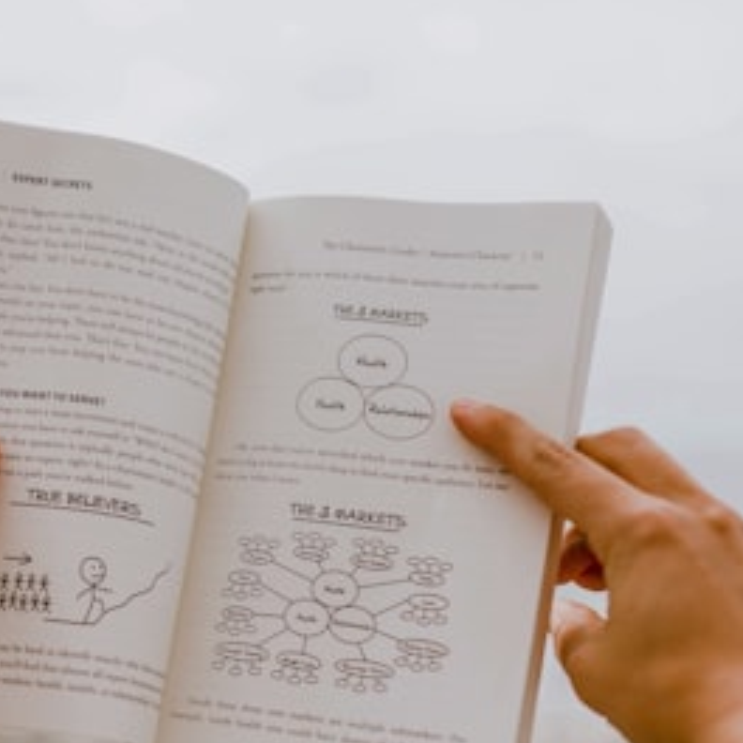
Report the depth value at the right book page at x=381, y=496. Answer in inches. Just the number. 36.3
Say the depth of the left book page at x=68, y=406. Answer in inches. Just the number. 36.2
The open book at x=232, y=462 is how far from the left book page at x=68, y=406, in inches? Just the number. 2.7
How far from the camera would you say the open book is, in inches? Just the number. 37.0
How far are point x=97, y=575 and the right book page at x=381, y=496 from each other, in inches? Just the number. 4.3
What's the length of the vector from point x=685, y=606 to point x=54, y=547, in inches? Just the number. 9.0
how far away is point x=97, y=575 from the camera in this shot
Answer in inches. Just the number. 36.2
